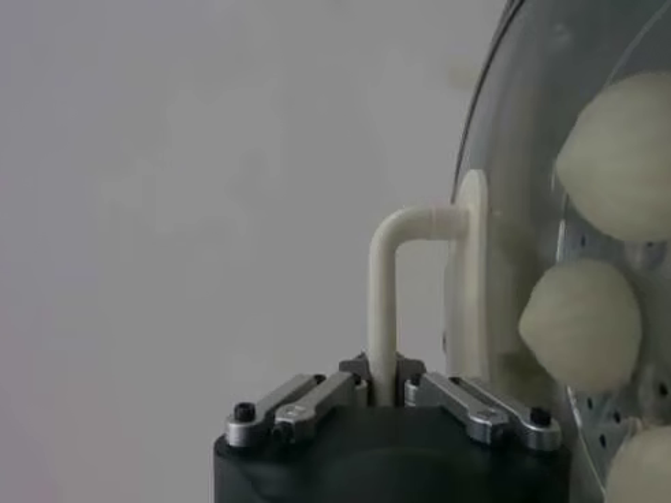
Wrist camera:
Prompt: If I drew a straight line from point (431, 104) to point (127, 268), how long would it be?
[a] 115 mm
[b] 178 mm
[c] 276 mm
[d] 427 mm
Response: [d]

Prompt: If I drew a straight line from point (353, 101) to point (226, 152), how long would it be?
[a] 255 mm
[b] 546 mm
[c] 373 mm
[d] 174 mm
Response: [d]

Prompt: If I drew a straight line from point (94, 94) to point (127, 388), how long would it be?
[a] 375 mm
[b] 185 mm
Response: [a]

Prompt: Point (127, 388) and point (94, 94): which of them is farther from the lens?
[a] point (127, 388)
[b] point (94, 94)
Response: [b]

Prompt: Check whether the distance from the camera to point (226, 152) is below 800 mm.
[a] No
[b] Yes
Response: [b]

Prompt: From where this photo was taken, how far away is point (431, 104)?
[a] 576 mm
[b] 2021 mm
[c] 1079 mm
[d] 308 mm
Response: [a]

